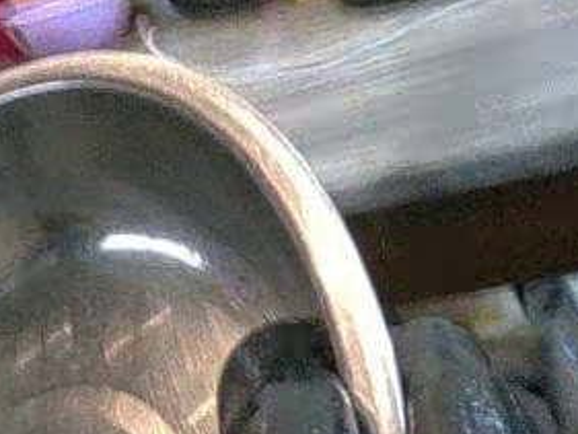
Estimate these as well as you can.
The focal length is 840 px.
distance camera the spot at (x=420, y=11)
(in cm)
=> 73.4 centimeters.
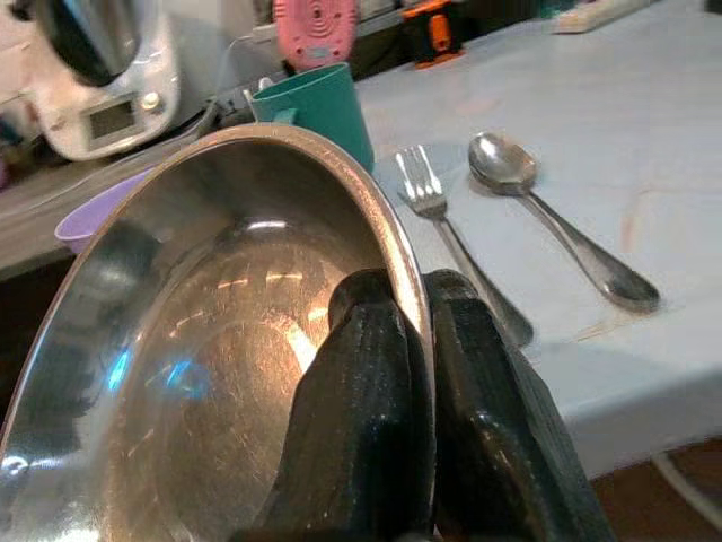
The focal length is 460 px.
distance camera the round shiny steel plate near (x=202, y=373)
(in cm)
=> 15.8 centimeters.
